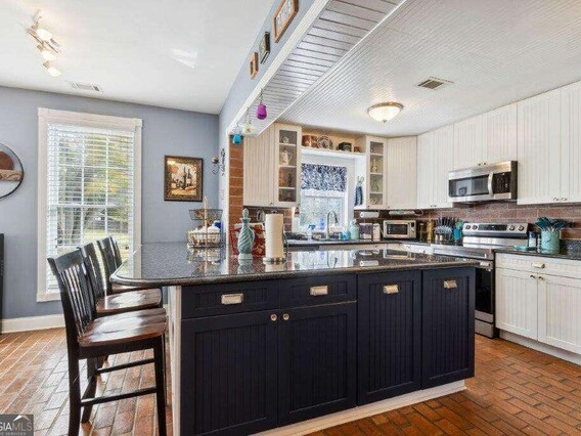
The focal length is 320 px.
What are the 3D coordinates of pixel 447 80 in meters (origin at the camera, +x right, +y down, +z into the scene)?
(1.42, -1.24, 2.89)

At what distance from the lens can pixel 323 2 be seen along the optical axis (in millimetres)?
1494

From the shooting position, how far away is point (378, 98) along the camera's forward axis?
3339 mm

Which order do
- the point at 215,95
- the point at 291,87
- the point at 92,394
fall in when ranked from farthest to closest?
the point at 215,95 → the point at 291,87 → the point at 92,394

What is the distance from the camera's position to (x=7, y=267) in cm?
359

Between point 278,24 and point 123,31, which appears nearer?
point 278,24

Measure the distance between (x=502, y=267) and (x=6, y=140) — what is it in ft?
17.8

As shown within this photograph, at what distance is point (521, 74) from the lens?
2765 mm

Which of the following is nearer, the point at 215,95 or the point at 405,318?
the point at 405,318

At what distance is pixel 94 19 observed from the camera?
2.35 metres

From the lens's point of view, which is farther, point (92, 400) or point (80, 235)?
point (80, 235)

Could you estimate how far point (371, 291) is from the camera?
192 cm

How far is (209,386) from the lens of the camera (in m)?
1.56

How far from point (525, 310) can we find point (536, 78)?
2120 millimetres

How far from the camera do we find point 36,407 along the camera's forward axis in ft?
6.92

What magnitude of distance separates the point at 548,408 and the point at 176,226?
400 centimetres

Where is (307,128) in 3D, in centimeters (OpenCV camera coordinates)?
(24, -127, 457)

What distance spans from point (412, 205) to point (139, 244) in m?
3.80

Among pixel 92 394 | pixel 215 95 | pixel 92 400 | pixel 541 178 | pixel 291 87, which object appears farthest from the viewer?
pixel 215 95

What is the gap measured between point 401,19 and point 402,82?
98cm

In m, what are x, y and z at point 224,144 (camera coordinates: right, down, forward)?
(-0.79, -0.88, 3.89)

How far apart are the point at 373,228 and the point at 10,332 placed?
4.51 m

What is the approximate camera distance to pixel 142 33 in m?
2.50
